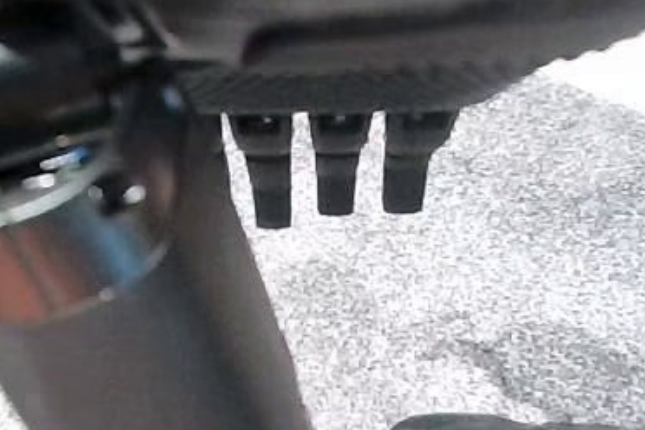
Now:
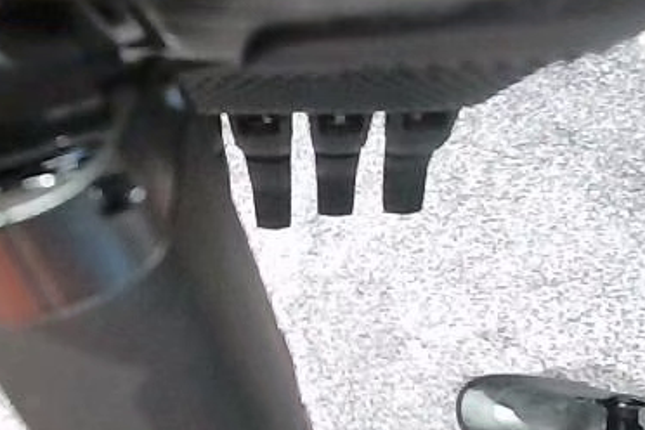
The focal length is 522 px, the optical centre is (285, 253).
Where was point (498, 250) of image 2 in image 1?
[409, 287]
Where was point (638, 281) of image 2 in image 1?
[545, 306]
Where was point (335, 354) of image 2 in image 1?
hidden
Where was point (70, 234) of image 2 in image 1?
on the gripper
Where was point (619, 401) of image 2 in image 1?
out of view
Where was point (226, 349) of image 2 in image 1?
on the gripper
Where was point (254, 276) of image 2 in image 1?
on the gripper
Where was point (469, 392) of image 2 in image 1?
out of view
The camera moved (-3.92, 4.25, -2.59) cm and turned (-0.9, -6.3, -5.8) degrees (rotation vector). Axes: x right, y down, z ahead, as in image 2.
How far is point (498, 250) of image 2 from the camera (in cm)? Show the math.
Match in image 1: (409, 287)
Lens distortion: small
With the camera's turn undone = (409, 287) rotated by (0.9, 6.3, 5.8) degrees = (467, 295)
Disparity in y = 295 - 250 = 45 px
Pixels from centre = 295 - 253 = 42 px
Depth = (focal length * move down - pixels from centre * move ahead) / disparity = (522 * 4.25 - 42 * (-2.59)) / 45 = (2218.5 - (-108.78)) / 45 = 2327.28 / 45 = 51.7 cm
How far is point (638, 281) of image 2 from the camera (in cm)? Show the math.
Match in image 1: (545, 306)
Lens distortion: small
With the camera's turn undone = (545, 306) rotated by (0.9, 6.3, 5.8) degrees = (614, 331)
Disparity in y = 331 - 281 = 50 px
Pixels from centre = 331 - 253 = 78 px
Depth = (focal length * move down - pixels from centre * move ahead) / disparity = (522 * 4.25 - 78 * (-2.59)) / 50 = (2218.5 - (-202.02)) / 50 = 2420.52 / 50 = 48.4 cm
